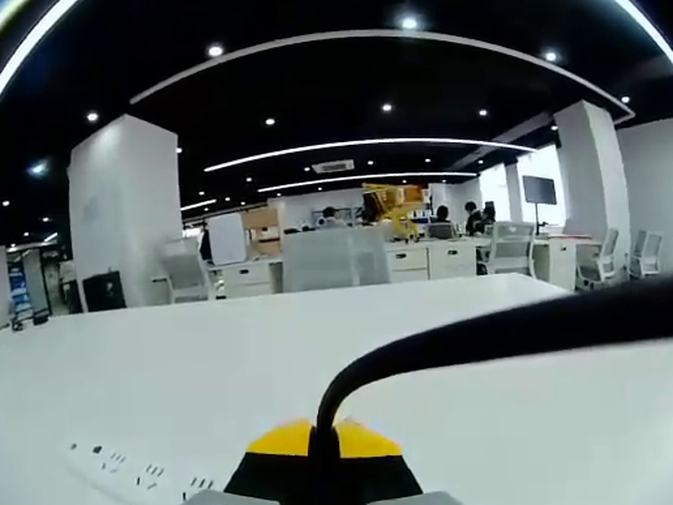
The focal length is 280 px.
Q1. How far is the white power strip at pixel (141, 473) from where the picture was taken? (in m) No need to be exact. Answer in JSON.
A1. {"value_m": 0.1}

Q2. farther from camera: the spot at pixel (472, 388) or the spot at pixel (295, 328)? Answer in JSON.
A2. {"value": "spot at pixel (295, 328)"}

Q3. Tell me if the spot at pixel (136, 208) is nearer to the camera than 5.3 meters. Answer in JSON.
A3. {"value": true}

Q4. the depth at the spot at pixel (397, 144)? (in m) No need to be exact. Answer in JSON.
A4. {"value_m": 4.8}

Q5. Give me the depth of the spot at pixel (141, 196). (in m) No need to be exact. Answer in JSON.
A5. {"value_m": 2.3}

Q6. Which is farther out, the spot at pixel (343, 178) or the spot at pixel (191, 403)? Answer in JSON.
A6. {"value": "spot at pixel (343, 178)"}

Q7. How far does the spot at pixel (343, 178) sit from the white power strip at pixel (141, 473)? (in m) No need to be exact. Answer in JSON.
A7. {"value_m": 5.2}

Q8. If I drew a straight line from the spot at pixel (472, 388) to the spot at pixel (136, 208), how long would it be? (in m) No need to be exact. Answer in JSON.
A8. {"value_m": 3.0}

